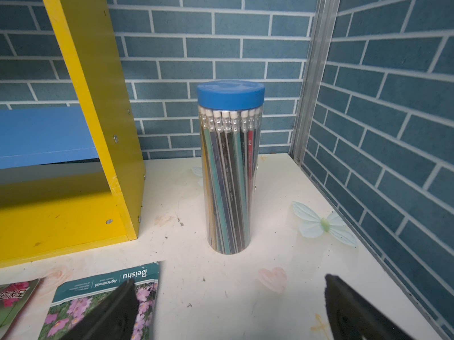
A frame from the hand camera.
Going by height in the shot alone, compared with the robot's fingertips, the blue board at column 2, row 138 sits higher.
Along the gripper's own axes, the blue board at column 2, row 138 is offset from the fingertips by 11.0 inches to the left, 0.8 inches up and 6.6 inches forward.
